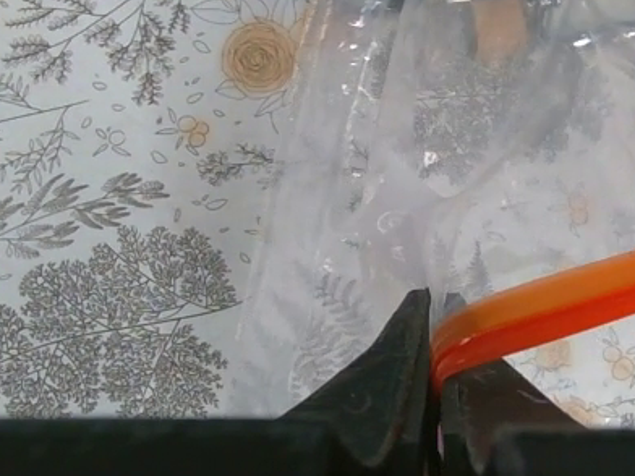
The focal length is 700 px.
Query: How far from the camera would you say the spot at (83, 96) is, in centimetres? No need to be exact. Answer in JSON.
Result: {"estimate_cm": 39}
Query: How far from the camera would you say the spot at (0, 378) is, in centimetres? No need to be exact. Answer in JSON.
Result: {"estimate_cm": 39}
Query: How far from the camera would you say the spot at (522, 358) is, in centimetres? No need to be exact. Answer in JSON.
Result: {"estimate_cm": 36}
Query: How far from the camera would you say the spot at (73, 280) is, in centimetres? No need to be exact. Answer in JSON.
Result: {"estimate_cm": 39}
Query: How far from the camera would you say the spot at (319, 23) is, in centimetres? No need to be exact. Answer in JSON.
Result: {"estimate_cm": 37}
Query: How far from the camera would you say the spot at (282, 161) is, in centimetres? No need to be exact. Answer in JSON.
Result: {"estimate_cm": 37}
